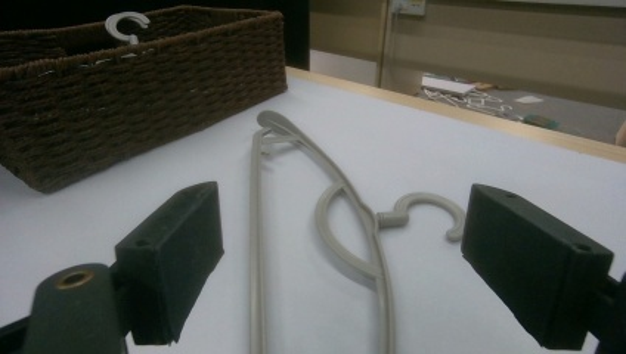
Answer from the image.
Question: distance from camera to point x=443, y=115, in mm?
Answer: 496 mm

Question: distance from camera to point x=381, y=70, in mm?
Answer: 1828 mm

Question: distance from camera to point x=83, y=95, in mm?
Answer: 321 mm

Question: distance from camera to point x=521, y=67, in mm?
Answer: 1404 mm

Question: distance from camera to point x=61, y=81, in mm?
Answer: 303 mm

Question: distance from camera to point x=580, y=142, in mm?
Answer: 434 mm

